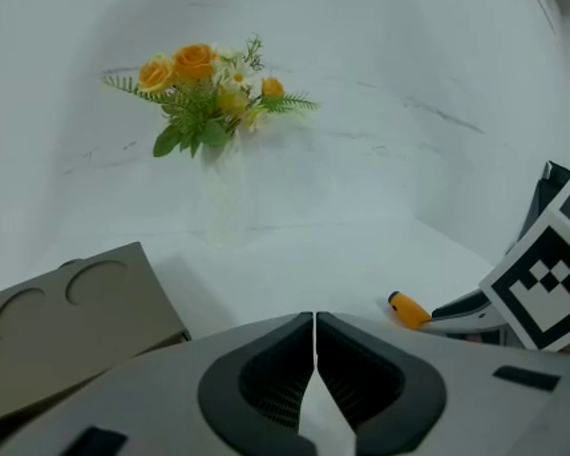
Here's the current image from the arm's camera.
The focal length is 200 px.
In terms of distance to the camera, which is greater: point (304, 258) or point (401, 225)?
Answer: point (401, 225)
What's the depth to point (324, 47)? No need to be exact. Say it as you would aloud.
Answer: two hundred eighty millimetres
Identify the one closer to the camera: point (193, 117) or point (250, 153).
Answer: point (193, 117)
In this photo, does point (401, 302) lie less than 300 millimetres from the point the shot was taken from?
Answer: yep
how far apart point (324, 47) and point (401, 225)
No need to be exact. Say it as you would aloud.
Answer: four hundred thirty-two millimetres
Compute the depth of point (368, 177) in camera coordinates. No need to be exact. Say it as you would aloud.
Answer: four hundred eighteen millimetres
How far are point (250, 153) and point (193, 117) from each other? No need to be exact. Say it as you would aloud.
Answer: one hundred fifty millimetres
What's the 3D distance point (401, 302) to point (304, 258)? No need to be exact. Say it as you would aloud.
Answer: one hundred sixty-six millimetres
